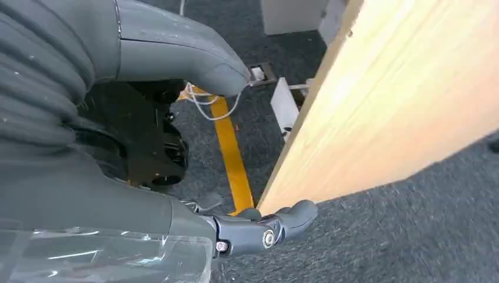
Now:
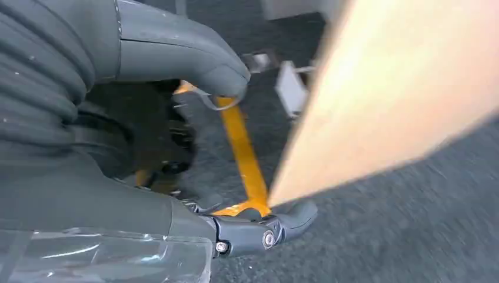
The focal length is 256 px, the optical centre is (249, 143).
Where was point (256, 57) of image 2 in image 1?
[251, 70]
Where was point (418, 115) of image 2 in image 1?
[400, 143]
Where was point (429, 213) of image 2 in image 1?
[409, 233]
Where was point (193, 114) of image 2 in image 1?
[186, 122]
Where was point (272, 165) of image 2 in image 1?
[260, 178]
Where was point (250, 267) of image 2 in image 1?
[233, 279]
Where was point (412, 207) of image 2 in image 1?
[393, 226]
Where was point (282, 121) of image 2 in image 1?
[273, 135]
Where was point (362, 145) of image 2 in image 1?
[347, 167]
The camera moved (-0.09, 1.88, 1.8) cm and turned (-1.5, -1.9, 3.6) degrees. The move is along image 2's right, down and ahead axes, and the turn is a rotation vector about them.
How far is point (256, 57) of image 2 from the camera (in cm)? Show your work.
Match in image 1: (251, 70)
Lens distortion: small
With the camera's turn undone = (251, 70) rotated by (1.5, 1.9, -3.6) degrees = (255, 62)
Disparity in y = 62 - 57 = 5 px, too small to triangulate
Depth by eye ~ 105.3 cm
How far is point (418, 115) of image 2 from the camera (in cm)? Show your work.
Match in image 1: (400, 143)
Lens distortion: small
With the camera's turn undone = (400, 143) rotated by (1.5, 1.9, -3.6) degrees = (411, 126)
Disparity in y = 126 - 115 = 11 px
Pixels from centre = 126 - 143 = -17 px
Depth = (focal length * move down - pixels from centre * move ahead) / disparity = (256 * 1.88 - (-17) * 1.8) / 11 = (481.28 - (-30.6)) / 11 = 511.88 / 11 = 46.5 cm
